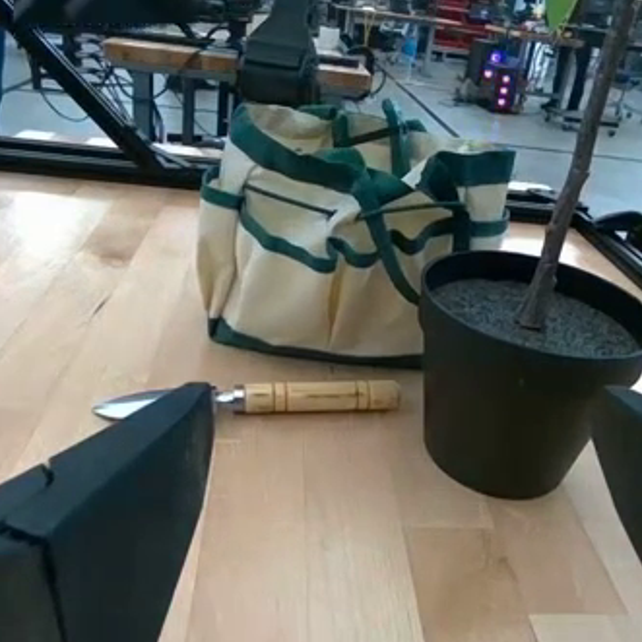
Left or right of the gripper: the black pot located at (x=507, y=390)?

right

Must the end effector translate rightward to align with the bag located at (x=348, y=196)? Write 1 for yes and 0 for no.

0

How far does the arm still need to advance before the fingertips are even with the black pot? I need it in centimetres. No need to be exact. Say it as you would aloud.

sixteen centimetres

